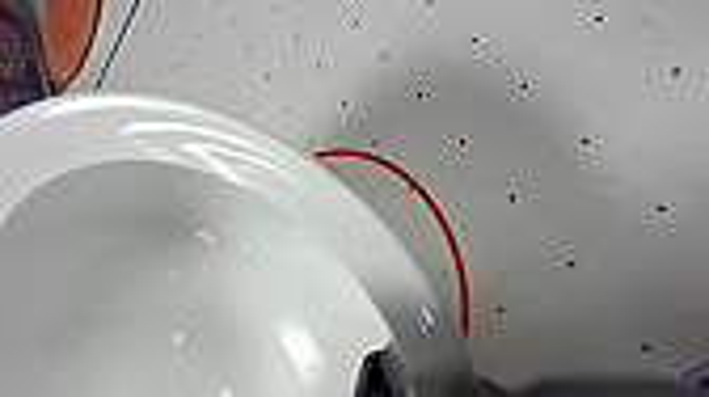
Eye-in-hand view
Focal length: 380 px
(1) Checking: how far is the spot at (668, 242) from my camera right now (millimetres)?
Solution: 95 mm
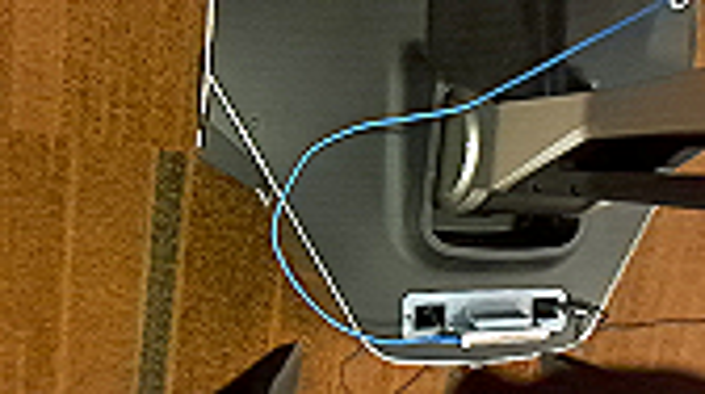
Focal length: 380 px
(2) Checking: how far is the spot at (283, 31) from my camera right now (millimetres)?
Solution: 375 mm
